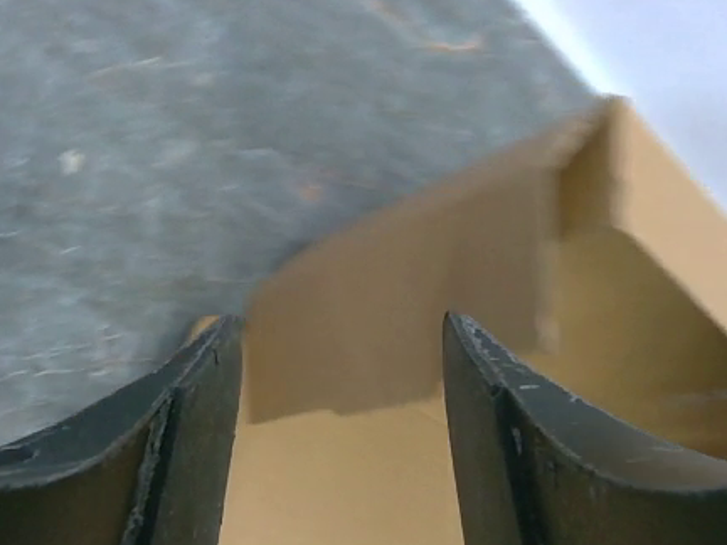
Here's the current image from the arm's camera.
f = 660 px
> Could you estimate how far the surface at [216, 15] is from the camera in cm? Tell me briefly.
The surface at [216, 15] is at a depth of 34.7 cm.
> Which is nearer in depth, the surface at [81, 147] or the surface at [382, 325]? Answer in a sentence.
Of the surface at [81, 147] and the surface at [382, 325], the camera is closer to the surface at [382, 325].
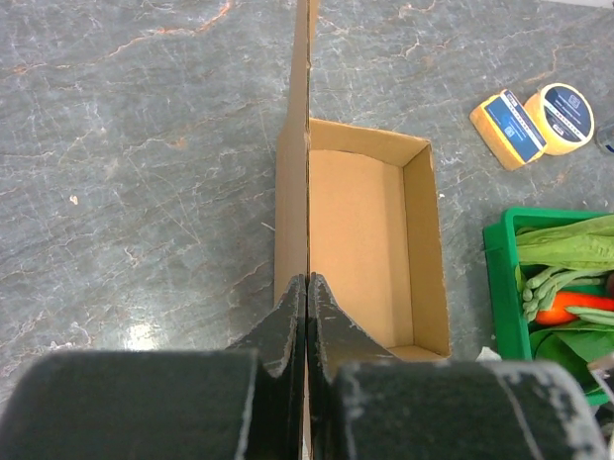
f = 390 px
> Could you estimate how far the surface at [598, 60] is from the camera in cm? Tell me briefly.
The surface at [598, 60] is at a depth of 69.5 cm.
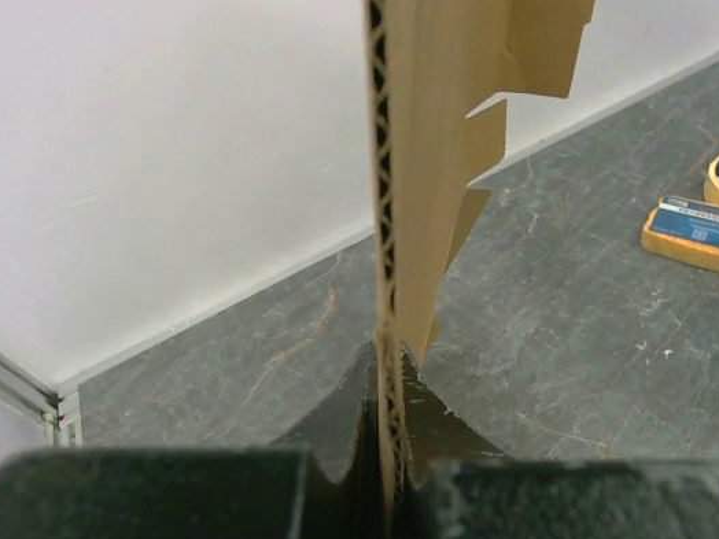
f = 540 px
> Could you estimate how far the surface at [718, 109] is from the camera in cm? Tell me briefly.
The surface at [718, 109] is at a depth of 73.5 cm.
